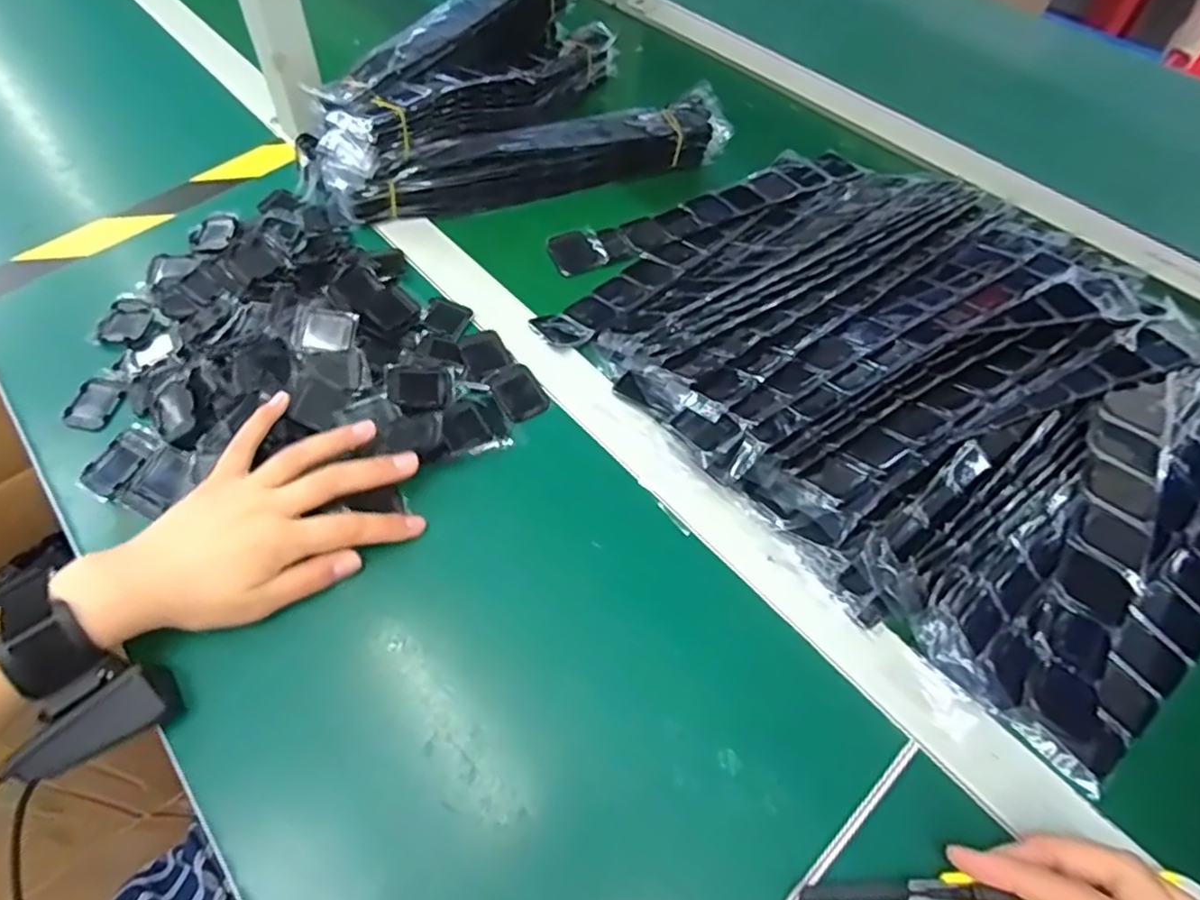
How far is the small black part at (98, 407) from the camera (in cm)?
46.6
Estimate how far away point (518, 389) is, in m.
0.46
